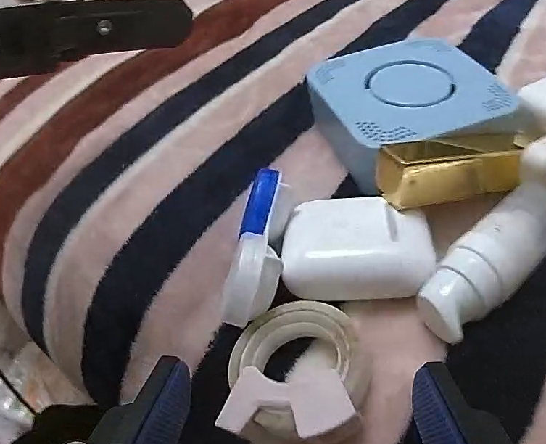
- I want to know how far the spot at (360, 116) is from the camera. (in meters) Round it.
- 0.18 m.
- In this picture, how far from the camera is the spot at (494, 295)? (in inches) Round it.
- 5 in.
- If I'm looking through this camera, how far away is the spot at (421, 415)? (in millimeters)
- 94 mm.
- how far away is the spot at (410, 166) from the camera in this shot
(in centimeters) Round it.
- 15 cm.
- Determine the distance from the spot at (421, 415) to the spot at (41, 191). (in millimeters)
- 242 mm.
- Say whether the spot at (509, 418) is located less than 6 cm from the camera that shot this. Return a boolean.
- False
